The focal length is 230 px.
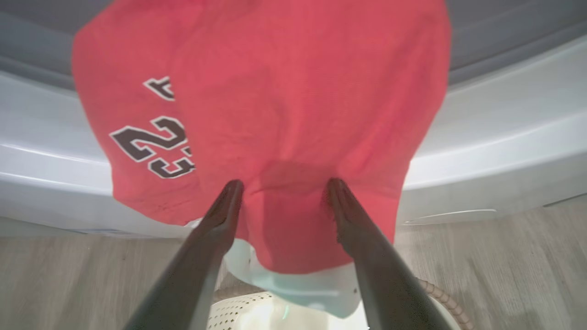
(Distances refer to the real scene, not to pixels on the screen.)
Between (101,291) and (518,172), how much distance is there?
23.79 inches

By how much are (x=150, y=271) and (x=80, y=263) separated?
0.162 m

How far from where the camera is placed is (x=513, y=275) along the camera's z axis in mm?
339

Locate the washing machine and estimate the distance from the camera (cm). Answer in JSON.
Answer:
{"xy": [486, 146], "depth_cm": 14.0}

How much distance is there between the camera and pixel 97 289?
0.398 m

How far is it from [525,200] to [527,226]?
23.4 centimetres

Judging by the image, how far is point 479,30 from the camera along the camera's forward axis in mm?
79

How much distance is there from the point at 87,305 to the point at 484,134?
0.617 m

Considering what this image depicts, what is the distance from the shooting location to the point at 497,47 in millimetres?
83

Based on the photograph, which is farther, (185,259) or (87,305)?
(87,305)

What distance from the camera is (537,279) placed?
1.093 feet

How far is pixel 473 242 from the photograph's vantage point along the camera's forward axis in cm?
36.7

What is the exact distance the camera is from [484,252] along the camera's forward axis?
0.358 metres

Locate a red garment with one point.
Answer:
[275, 114]

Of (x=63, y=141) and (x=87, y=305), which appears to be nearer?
(x=63, y=141)

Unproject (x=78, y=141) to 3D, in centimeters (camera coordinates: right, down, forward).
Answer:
(-12.4, -1.0, 12.8)

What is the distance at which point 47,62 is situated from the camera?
8.3 cm

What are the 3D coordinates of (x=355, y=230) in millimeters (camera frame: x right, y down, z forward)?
(23, 26, 80)

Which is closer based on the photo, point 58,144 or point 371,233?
point 371,233
